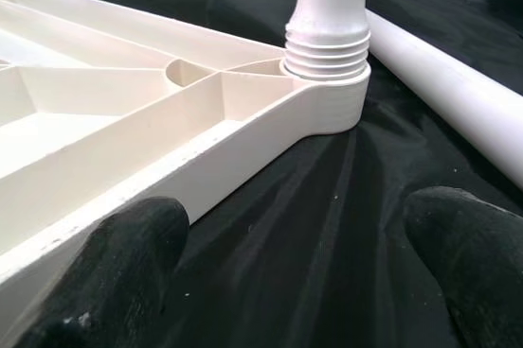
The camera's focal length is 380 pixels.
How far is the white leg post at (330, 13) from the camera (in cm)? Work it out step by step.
Real size ≈ 3.3 cm
Endpoints: (294, 12), (364, 14)
Size in the image = √((364 − 294)² + (14 − 12)²) = 70 px
Distance = focal length × real size / size in the image = 380 × 3.3 / 70 = 17.9 cm
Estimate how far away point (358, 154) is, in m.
0.193
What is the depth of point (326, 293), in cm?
12.5
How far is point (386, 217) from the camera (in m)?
0.154
